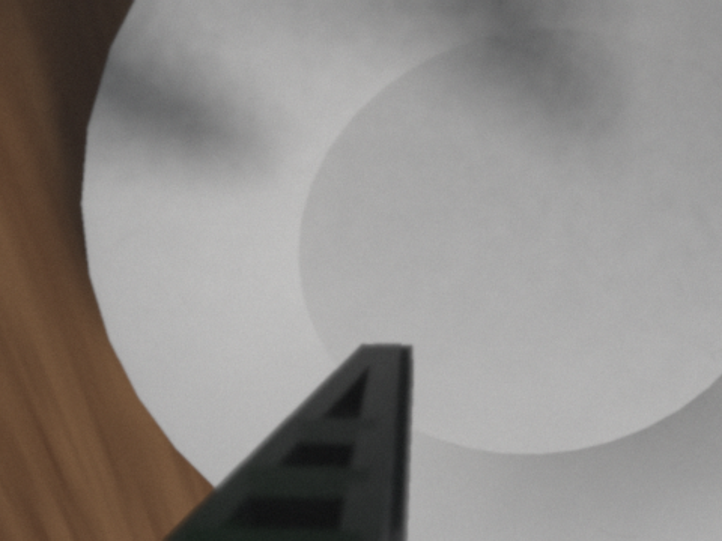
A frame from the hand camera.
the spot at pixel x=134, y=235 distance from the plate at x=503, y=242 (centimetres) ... 6
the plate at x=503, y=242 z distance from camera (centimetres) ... 11
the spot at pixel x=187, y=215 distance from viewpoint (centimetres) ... 11
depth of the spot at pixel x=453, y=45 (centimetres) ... 10
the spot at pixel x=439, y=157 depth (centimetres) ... 10
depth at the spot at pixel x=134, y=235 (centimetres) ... 11
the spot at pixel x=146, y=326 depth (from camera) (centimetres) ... 12
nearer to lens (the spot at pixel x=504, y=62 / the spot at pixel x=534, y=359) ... spot at pixel x=504, y=62
